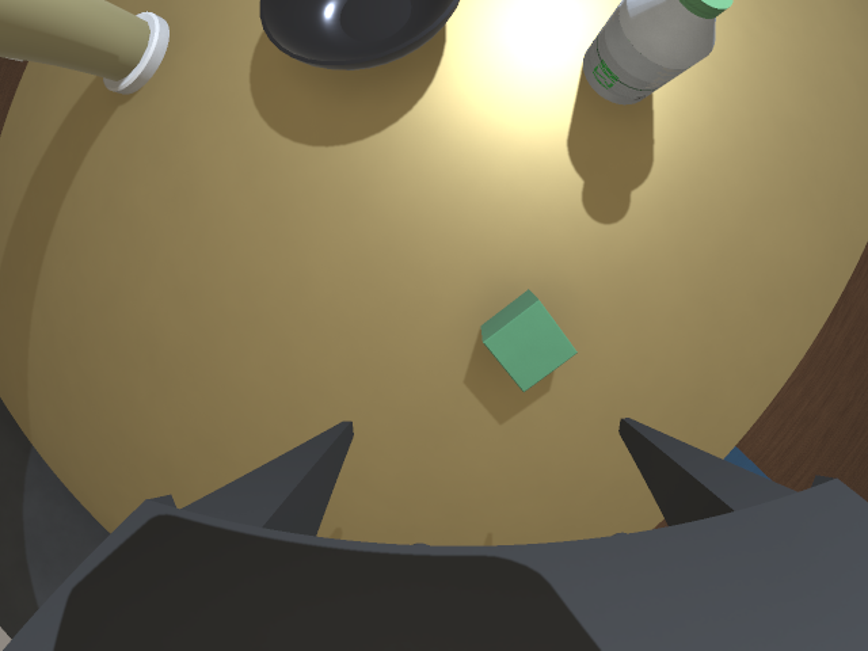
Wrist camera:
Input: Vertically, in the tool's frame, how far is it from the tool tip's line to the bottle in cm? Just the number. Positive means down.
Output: -18.7
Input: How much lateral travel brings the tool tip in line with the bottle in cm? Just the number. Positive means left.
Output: -9.4
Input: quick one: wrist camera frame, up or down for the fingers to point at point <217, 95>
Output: up
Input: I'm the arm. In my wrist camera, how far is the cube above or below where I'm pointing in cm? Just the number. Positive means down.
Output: -0.5
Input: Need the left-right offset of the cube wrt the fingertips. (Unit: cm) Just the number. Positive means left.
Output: -3.2
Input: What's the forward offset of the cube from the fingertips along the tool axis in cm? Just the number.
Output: 11.4
